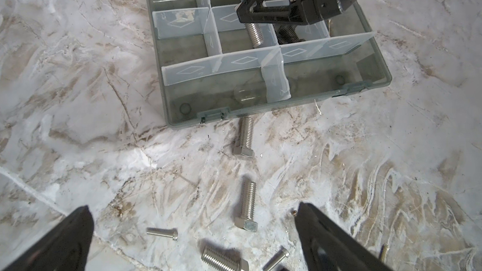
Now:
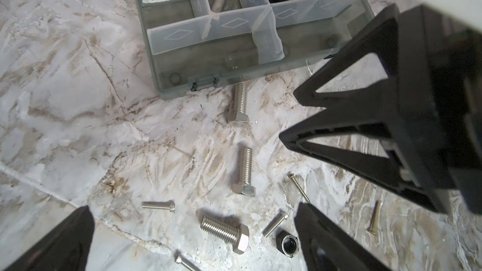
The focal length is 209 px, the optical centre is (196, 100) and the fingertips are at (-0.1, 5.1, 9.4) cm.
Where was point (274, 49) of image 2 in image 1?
[281, 88]
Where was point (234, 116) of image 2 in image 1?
[240, 150]
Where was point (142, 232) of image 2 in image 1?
[144, 258]
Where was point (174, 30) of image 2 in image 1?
[187, 66]
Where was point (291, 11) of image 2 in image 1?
[300, 50]
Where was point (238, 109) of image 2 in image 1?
[243, 143]
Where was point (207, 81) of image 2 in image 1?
[215, 117]
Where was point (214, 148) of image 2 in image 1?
[219, 179]
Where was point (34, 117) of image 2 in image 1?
[53, 139]
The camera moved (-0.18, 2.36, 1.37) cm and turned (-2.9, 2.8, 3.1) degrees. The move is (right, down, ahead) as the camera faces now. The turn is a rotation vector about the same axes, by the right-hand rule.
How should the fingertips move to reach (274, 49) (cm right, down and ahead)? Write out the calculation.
In image 1: (281, 88)
Lens distortion: small, but non-square pixels can throw off triangulation
Depth ≈ 24.4 cm
Right of the camera ≈ 9.1 cm
Down from the camera ≈ -5.5 cm
From the fingertips = (right, down, depth) - fingertips = (9.1, -5.5, 24.4) - (-0.1, 5.1, 9.4) = (9.2, -10.6, 15.0) cm
Between the fingers? no
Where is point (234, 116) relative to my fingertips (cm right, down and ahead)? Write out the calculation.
In image 1: (240, 150)
Lens distortion: small, but non-square pixels can throw off triangulation
Depth ≈ 24.4 cm
Right of the camera ≈ 4.5 cm
Down from the camera ≈ 1.7 cm
From the fingertips = (right, down, depth) - fingertips = (4.5, 1.7, 24.4) - (-0.1, 5.1, 9.4) = (4.6, -3.4, 15.0) cm
Between the fingers? no
